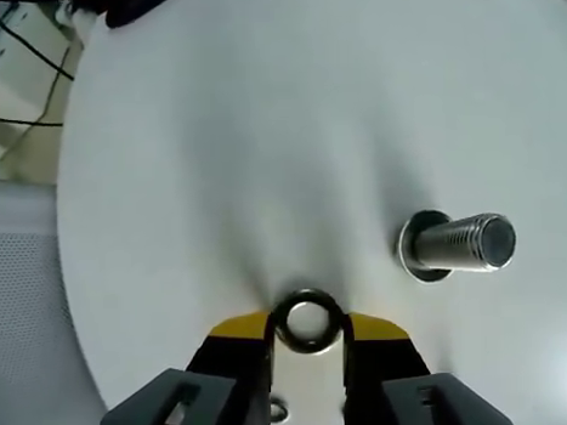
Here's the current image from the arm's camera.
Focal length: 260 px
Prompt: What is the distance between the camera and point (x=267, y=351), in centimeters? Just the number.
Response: 8

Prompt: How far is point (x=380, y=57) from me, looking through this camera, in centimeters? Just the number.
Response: 14

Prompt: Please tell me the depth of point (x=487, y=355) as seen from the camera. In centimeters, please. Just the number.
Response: 11

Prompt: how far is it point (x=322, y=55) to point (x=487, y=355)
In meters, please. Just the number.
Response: 0.23

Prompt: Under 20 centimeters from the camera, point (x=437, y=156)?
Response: Yes

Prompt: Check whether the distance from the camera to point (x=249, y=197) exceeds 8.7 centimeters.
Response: Yes

